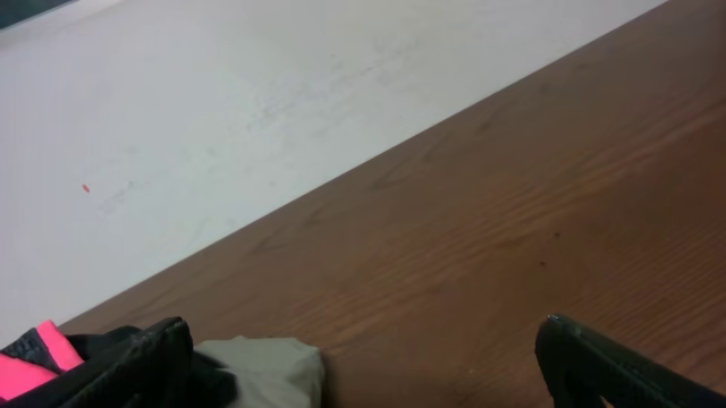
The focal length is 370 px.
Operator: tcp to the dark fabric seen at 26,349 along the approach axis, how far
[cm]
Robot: 9.2 cm.
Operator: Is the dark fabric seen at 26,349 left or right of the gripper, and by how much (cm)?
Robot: Left: 20.9 cm.
